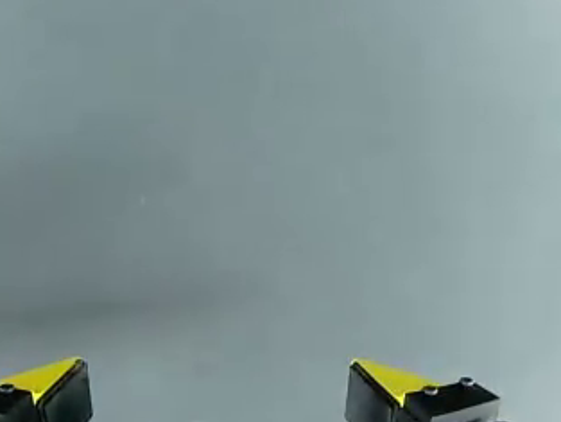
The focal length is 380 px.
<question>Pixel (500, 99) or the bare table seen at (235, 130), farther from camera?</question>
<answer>Pixel (500, 99)</answer>
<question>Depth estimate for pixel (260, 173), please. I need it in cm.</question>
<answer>24.4 cm</answer>
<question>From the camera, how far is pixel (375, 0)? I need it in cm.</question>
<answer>27.2 cm</answer>
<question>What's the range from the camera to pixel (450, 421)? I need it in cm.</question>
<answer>7.3 cm</answer>
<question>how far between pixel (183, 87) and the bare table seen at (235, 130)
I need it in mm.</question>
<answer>44 mm</answer>
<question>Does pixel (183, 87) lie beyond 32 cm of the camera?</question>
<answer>Nope</answer>
